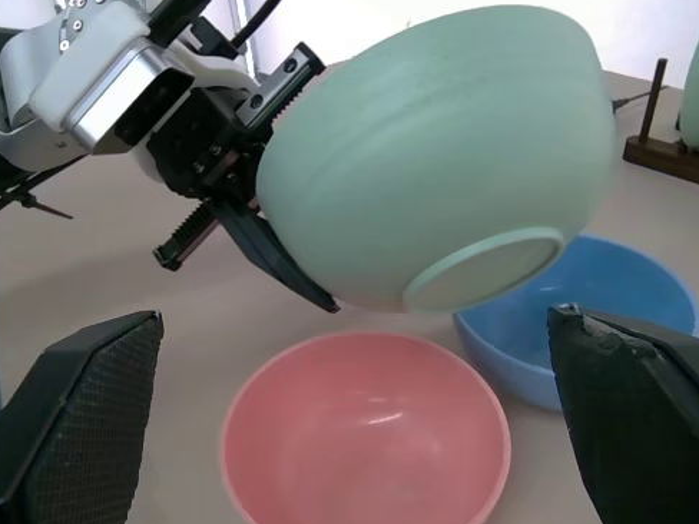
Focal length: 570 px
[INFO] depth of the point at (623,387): 0.08 m
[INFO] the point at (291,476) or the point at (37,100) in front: the point at (37,100)
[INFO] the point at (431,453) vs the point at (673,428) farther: the point at (431,453)
